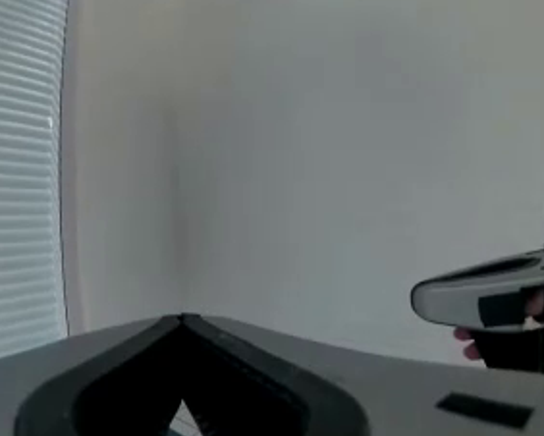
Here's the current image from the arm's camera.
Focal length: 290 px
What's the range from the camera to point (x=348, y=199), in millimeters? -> Roughly 502 millimeters
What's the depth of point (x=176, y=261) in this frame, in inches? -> Roughly 24.5 inches
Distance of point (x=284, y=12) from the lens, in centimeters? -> Roughly 52.0 centimeters
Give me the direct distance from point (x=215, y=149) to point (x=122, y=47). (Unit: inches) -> Roughly 12.1 inches
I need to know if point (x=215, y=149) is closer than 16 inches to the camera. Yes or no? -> No
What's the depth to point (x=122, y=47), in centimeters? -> Roughly 49.7 centimeters
